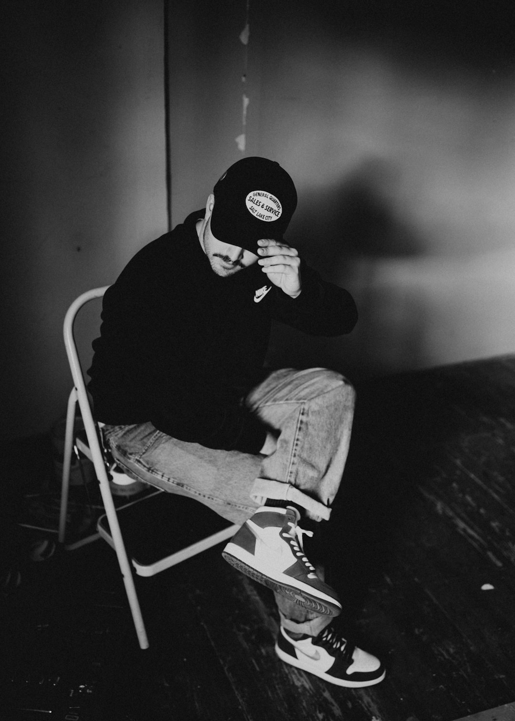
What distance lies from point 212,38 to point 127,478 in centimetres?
155

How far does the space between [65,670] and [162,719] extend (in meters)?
0.31

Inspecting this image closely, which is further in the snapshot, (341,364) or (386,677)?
(341,364)

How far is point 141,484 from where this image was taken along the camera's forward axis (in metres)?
2.00

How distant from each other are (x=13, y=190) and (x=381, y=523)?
176cm

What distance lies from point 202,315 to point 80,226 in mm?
862

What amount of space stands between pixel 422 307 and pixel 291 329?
74 cm

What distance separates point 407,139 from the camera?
2.64m

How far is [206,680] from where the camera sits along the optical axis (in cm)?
161

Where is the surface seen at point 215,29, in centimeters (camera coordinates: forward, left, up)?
(211, 15, 117)

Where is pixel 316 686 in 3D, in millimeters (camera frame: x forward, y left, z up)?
(1618, -160, -880)

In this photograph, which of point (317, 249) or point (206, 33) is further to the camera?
point (317, 249)

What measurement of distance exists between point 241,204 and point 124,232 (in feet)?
3.17

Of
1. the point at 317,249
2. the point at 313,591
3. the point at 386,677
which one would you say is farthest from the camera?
the point at 317,249

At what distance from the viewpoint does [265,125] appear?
2.35 meters

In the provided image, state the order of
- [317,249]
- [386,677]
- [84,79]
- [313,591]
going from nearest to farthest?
1. [313,591]
2. [386,677]
3. [84,79]
4. [317,249]

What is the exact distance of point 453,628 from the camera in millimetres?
1799

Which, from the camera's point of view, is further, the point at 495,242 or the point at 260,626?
the point at 495,242

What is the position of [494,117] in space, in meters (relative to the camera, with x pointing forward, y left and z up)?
(2.75, -1.09, 1.12)

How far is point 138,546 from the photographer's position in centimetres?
181

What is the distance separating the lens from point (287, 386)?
1706 millimetres

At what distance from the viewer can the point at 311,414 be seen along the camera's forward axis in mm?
1539

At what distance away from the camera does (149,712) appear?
151 centimetres
